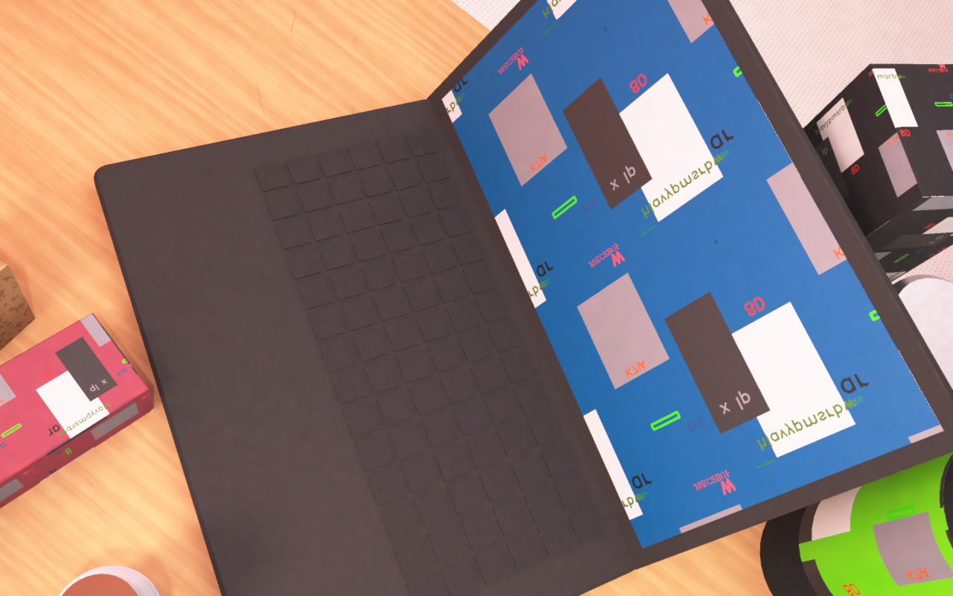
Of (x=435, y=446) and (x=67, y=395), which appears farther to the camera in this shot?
(x=435, y=446)

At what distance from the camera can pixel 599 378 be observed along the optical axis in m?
0.50

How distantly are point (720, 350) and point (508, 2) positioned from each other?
1527 millimetres

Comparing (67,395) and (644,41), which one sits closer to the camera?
(67,395)

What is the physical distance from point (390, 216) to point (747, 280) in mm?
210

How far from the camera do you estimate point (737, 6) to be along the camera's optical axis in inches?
78.66

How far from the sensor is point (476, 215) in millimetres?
549

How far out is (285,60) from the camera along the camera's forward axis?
1.876 ft

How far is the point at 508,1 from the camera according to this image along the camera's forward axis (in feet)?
6.03

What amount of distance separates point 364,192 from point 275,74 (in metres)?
0.10

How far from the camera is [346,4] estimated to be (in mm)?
601

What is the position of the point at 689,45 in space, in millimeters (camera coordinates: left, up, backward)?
(-104, 123, -443)

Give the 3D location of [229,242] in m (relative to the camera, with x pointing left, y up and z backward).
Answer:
(0.137, 0.031, -0.503)

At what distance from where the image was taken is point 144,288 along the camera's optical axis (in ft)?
1.58

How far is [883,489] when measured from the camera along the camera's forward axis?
0.43 metres

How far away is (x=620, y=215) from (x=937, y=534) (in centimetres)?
21.0

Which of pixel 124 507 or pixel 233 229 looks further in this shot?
pixel 233 229
